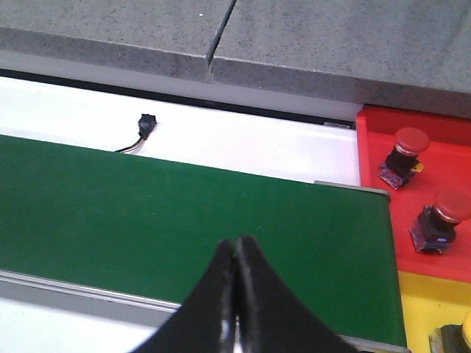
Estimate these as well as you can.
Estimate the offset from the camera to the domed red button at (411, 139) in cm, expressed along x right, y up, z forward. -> 20.3, 3.3, 41.6
